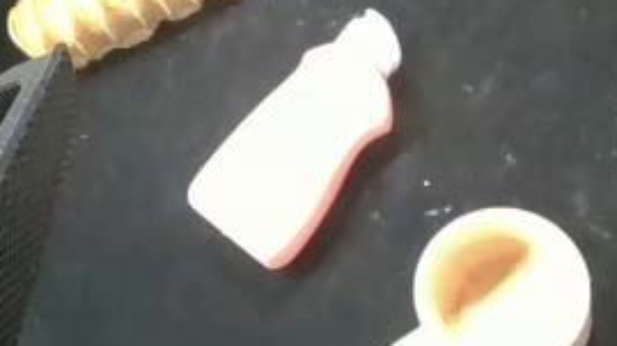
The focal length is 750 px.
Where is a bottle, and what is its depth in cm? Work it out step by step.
Pixel: (262, 189)
Edges: (228, 237), (393, 32)
Size in the image = sqrt((393 - 228)^2 + (237 - 32)^2) = 263 px
Physical size ≈ 11.3 cm
Depth = focal length * physical size / size in the image = 750 * 11.3 / 263 = 32.2 cm
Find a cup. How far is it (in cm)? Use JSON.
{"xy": [503, 280], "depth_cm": 27.5}
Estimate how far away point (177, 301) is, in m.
0.326
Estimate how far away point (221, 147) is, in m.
0.356
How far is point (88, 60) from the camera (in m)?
0.406
